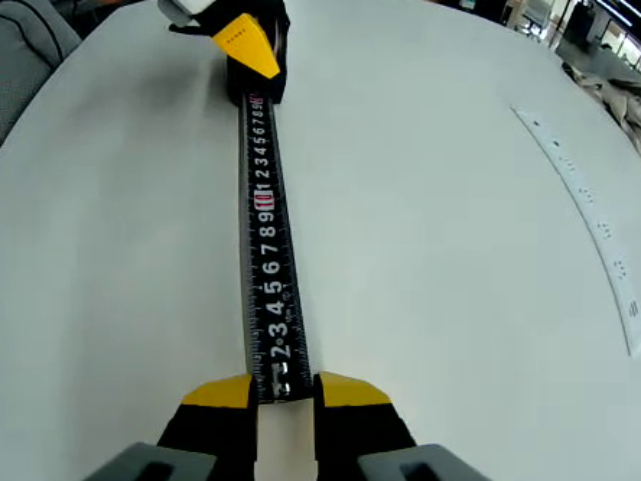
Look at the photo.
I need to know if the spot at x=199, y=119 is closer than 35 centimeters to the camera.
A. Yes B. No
A.
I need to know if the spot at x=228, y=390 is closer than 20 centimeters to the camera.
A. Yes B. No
A.
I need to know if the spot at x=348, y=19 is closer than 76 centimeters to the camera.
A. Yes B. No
A.
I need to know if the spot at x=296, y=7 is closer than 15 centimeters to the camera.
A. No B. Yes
A.
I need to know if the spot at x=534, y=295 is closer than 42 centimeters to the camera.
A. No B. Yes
B.
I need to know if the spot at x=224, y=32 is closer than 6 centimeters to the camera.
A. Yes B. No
B.
